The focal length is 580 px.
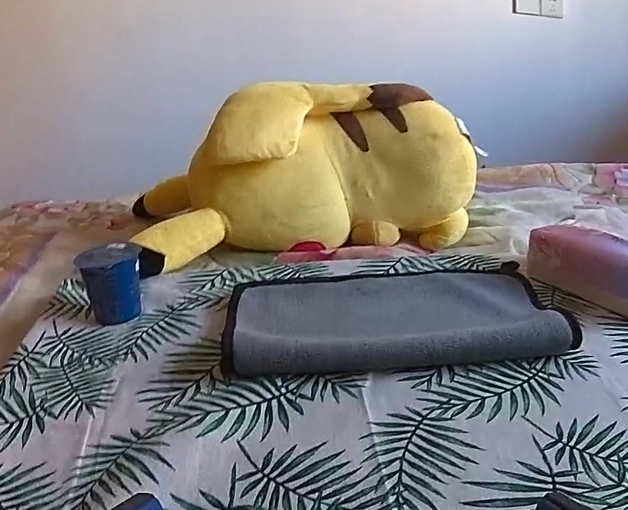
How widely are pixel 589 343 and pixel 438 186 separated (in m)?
0.32

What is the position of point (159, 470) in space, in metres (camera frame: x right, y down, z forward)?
(-0.093, 0.123, 0.312)

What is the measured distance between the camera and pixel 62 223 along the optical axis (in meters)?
0.84

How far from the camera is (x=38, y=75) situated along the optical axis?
5.117 feet

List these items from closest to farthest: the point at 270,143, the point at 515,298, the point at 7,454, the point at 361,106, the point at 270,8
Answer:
the point at 7,454 < the point at 515,298 < the point at 270,143 < the point at 361,106 < the point at 270,8

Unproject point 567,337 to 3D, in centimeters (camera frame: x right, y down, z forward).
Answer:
(19.8, 6.0, 41.5)

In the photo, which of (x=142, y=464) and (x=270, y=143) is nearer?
(x=142, y=464)

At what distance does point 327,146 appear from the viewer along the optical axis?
2.324 ft

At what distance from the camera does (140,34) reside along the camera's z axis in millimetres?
1542

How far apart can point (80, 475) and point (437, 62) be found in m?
1.55

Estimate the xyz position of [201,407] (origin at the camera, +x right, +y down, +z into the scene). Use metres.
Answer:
(-0.077, 0.102, 0.375)

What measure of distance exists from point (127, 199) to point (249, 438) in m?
0.73

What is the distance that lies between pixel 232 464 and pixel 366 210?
0.45 meters

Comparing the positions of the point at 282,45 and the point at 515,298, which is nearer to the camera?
the point at 515,298

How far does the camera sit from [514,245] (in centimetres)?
71.6

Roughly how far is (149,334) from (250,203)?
0.24 meters

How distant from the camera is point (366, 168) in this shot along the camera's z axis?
27.90 inches

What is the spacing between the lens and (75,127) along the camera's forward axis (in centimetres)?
162.9

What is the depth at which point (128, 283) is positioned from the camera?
0.51 meters

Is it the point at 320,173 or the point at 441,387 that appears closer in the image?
the point at 441,387

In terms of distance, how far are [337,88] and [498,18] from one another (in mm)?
1100

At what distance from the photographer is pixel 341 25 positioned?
5.119ft

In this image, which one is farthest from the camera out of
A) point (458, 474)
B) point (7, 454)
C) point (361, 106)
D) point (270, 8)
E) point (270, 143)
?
point (270, 8)
